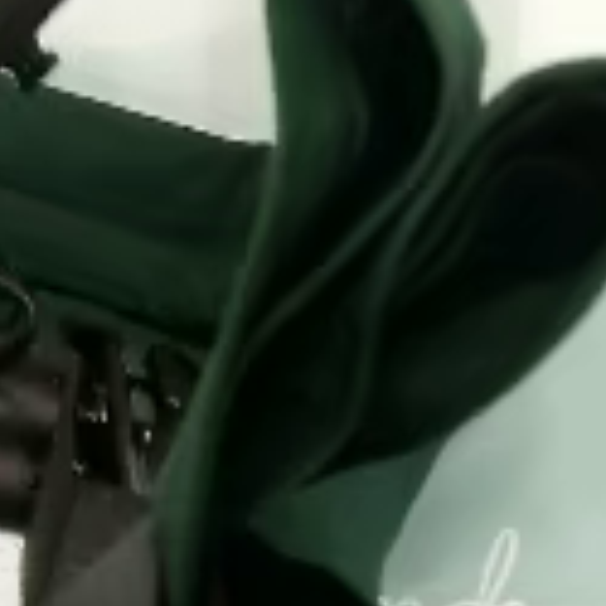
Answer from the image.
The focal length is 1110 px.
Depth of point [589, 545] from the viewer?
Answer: 14.9 inches
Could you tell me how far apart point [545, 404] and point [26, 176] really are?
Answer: 8.2 inches
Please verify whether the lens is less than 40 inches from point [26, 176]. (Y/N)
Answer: Y
